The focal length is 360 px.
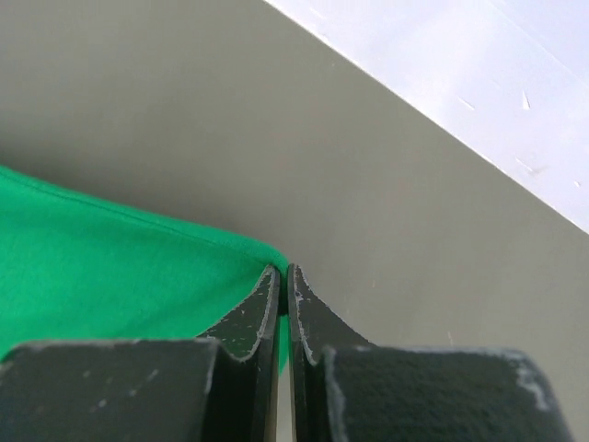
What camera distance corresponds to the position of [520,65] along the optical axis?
0.23 m

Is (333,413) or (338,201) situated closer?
(333,413)

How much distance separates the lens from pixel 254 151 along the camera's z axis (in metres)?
0.26

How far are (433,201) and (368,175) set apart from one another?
0.06 metres

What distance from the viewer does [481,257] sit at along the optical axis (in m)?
0.30

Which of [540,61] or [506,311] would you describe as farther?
[506,311]

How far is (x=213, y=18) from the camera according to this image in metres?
0.26

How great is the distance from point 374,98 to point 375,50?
36 millimetres

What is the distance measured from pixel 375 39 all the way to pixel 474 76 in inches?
2.95

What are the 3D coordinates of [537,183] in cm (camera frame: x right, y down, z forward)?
(21.4, -3.5, 31.3)

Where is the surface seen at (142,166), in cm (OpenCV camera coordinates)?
(-10.0, -3.8, 23.6)

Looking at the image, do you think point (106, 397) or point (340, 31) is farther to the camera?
point (340, 31)

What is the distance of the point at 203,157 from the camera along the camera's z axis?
247mm

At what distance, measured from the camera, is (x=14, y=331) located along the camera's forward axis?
0.19 metres

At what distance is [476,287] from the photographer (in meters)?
0.29

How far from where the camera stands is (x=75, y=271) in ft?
0.63

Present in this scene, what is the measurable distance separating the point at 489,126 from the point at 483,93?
0.03 metres

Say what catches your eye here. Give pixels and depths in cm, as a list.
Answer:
- fabric (111, 267): 19.5 cm
